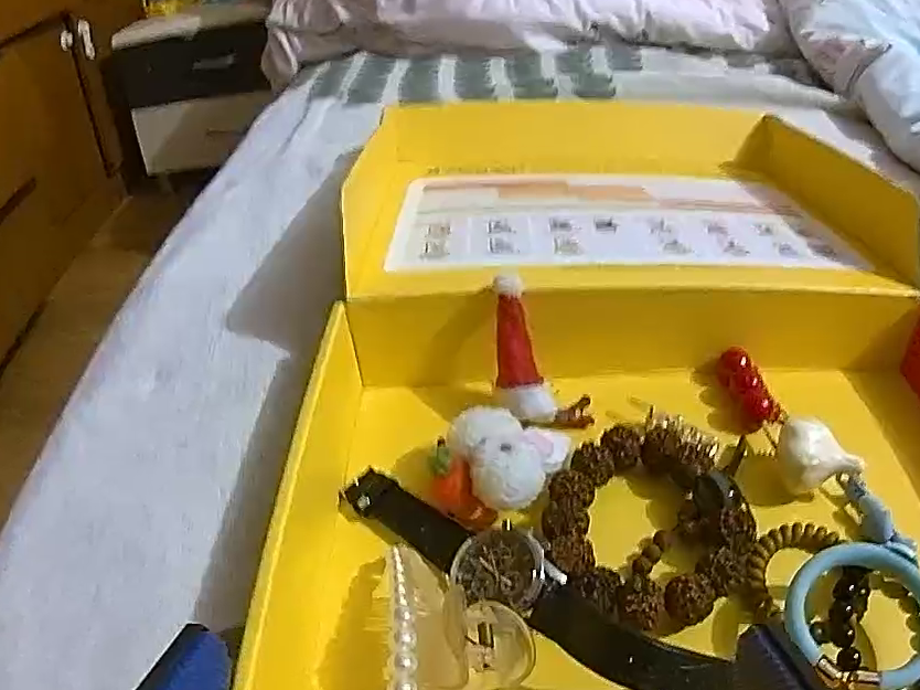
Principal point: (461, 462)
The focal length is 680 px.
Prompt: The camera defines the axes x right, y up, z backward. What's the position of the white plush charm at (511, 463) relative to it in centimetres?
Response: [1.6, -0.8, -26.5]

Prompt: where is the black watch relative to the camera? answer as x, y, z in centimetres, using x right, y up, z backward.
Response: [5.7, -7.0, -20.1]

